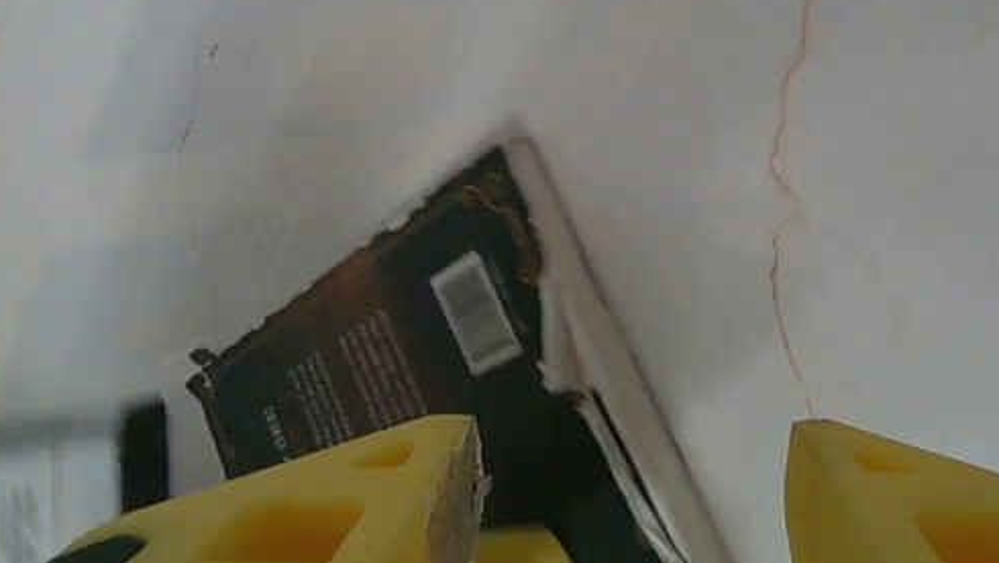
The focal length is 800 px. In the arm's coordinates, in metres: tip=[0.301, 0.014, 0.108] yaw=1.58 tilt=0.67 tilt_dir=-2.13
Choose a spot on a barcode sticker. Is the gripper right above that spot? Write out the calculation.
Barcode sticker: pixel (465, 290)
Where the gripper would land: (876, 280)
Offset right in the image ≈ -0.123 m
Offset up in the image ≈ -0.022 m
Image right, in the arm's axes = (cos(yaw), sin(yaw)) = (cos(1.58), sin(1.58)) = (-0.009, 1.000)
Image up, in the arm's axes = (-sin(yaw), cos(yaw)) = (-1.000, -0.009)
Move = offset right × image right + offset up × image up = -0.123 × (-0.009, 1.000) + (-0.022) × (-1.000, -0.009) = (0.023, -0.123) m
Target = tip + move = (0.301, 0.014) + (0.023, -0.123) = (0.324, -0.109) m
Distance to move = √(0.023² + (-0.123)²) = 0.125 m
Lined up (within 0.02 m)? 0.125 ≥ 0.02, so no
